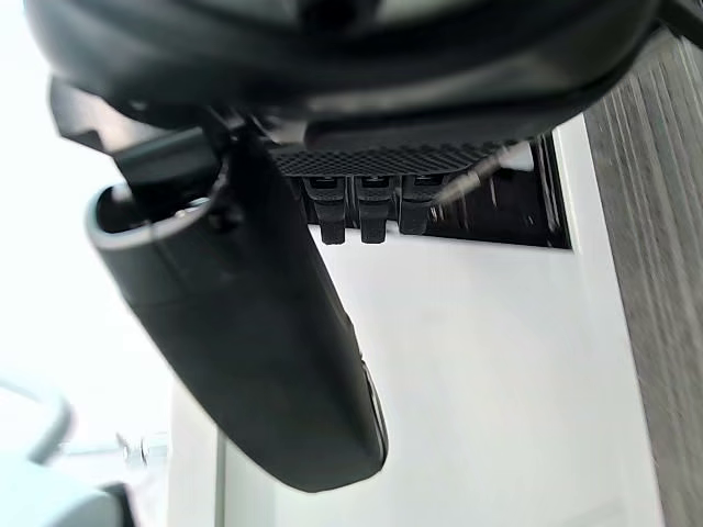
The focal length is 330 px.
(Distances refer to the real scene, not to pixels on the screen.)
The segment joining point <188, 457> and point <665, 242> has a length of 76.6 cm.
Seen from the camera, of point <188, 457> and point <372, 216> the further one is point <188, 457>.
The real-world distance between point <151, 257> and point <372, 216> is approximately 11.7 cm.
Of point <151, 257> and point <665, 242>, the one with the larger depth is point <665, 242>.
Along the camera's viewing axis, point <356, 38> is 4.0 cm out.
